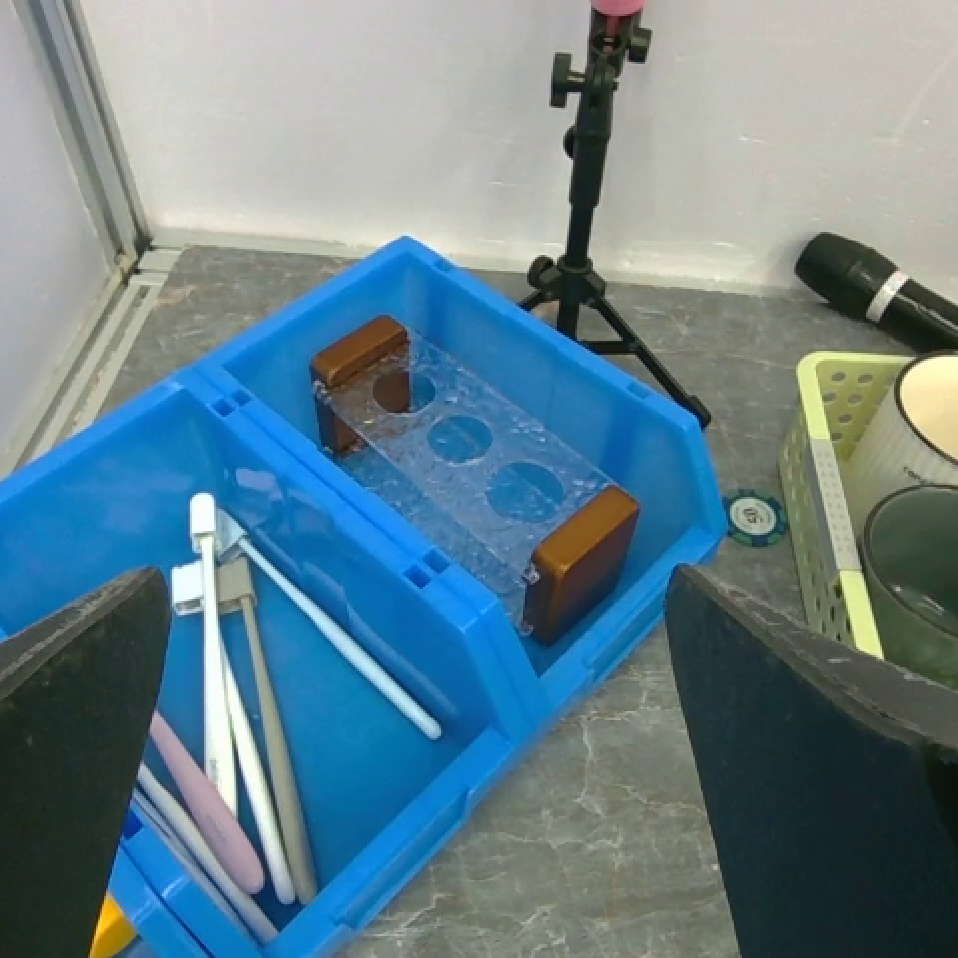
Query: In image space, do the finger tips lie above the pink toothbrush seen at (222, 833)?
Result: yes
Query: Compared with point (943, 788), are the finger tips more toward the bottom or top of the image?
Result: top
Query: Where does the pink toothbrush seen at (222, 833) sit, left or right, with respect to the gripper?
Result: left
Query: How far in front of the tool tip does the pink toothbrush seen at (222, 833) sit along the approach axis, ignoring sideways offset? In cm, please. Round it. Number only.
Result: 4
